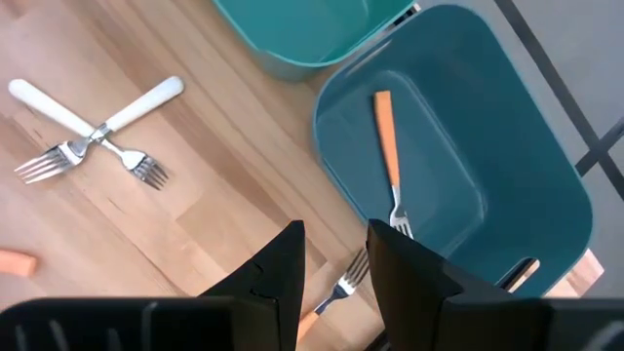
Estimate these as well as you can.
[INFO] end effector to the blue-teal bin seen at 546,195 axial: 20.2 cm
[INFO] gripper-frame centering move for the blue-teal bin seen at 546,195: right by 23.5 cm; down by 7.6 cm
